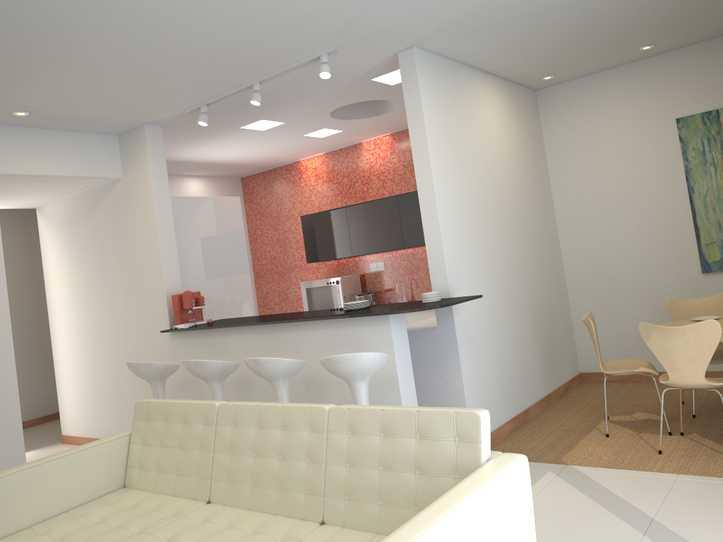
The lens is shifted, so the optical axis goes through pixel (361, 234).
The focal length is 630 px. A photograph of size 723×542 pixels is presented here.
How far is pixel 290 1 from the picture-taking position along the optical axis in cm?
380

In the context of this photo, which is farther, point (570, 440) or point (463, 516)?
point (570, 440)

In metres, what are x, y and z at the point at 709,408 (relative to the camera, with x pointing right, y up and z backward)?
(2.85, -1.43, -5.11)

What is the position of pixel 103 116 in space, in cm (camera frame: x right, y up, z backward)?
(-231, 105, -561)

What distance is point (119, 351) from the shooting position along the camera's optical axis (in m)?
6.45

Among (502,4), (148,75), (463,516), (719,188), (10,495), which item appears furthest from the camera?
(719,188)

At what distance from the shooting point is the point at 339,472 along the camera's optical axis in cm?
275

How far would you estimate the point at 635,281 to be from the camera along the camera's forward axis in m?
6.32

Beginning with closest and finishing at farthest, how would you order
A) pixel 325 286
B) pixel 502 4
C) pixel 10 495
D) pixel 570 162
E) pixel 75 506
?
pixel 10 495 → pixel 75 506 → pixel 502 4 → pixel 570 162 → pixel 325 286

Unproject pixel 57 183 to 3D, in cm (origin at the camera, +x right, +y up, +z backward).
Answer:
(-296, 50, -610)

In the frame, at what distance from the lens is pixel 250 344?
5240 millimetres

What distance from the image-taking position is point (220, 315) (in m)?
6.62

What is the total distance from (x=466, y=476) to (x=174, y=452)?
72.3 inches

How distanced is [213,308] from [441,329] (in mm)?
2771

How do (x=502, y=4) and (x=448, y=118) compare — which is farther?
(x=448, y=118)

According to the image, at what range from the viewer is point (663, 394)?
4256 millimetres

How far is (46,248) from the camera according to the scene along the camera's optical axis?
23.9 feet

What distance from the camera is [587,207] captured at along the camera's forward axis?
657cm

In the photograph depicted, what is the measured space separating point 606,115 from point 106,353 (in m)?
5.77

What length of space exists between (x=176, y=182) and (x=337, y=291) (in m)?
2.84

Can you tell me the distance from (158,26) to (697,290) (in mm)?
5271

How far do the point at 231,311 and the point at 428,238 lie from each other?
280 cm

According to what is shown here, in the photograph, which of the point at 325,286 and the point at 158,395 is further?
the point at 325,286
